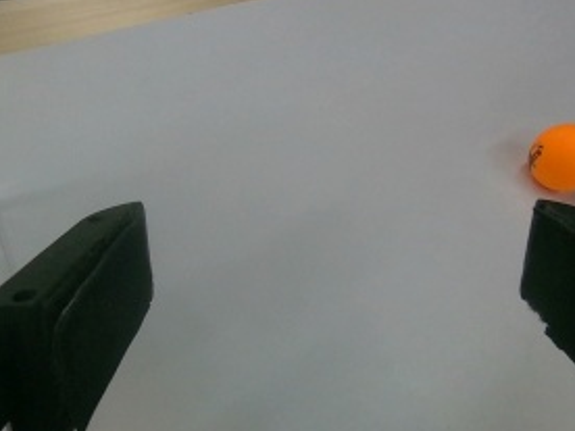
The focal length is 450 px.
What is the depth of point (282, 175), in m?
0.254
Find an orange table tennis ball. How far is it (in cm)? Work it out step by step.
Pixel: (565, 157)
Endpoints: (567, 123), (567, 190)
Size in the image = 190 − 123 = 67 px
True size ≈ 3.8 cm
Distance = focal length × true size ÷ size in the image = 450 × 3.8 ÷ 67 = 25.5 cm
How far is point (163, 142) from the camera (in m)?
0.256
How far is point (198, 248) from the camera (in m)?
0.219
